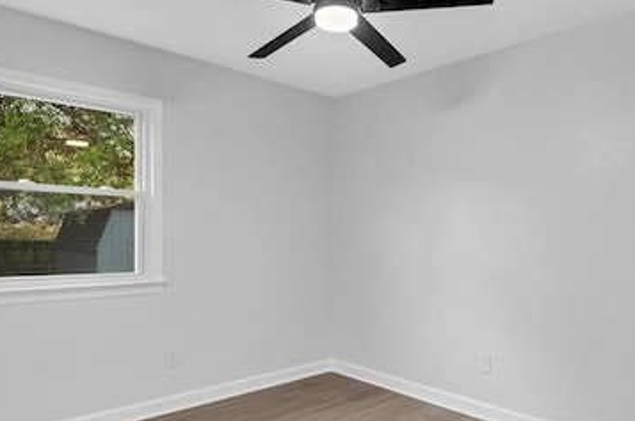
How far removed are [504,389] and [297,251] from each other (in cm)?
211

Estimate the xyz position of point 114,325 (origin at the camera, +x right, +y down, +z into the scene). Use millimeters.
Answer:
(-1346, 791, 3557)

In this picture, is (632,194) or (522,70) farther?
(522,70)

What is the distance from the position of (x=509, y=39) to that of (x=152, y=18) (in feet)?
7.41

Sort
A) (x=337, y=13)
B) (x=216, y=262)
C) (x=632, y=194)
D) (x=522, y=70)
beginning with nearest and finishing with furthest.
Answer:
(x=337, y=13)
(x=632, y=194)
(x=522, y=70)
(x=216, y=262)

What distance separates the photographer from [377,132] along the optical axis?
4406mm

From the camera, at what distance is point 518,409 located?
321cm

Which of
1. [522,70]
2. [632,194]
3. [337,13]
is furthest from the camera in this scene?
[522,70]

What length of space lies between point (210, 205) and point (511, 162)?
88.9 inches

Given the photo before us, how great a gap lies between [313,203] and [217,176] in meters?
0.99

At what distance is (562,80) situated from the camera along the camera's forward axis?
312 centimetres

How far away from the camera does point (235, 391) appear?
160 inches

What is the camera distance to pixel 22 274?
3299 mm

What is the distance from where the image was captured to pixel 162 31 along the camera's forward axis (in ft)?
11.4

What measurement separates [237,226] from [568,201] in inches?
98.0

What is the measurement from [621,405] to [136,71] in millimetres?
3779

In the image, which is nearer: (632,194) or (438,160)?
(632,194)

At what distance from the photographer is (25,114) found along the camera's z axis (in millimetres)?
3389

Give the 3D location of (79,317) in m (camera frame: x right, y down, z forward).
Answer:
(-1.51, 0.70, 3.42)

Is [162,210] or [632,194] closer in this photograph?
[632,194]

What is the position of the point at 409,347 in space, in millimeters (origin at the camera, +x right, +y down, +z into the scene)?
(765, 1120, 4007)

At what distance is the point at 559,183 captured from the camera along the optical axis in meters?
3.11

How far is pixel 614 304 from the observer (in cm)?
279
